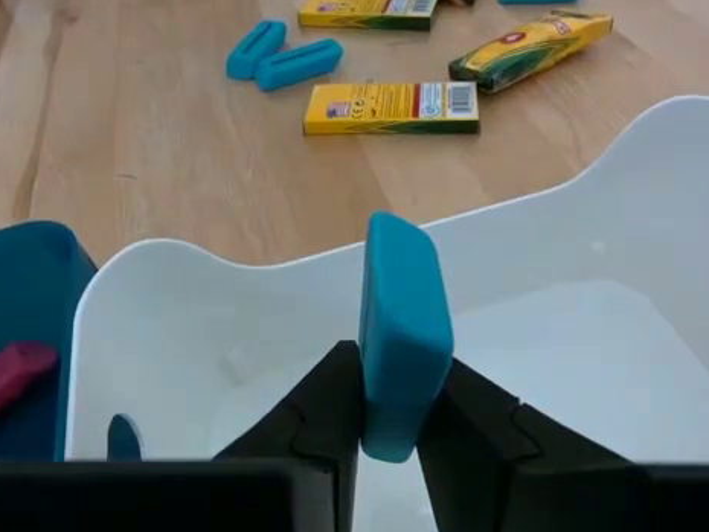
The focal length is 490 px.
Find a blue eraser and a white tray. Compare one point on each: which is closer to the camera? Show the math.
Blue eraser: at (404, 316), depth: about 7.4 cm
White tray: at (635, 313), depth: about 18.9 cm
Compare the depths: 7.4 < 18.9
Closer to the camera: blue eraser
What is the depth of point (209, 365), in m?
0.165
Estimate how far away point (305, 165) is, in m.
0.269
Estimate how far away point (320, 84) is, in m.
0.296
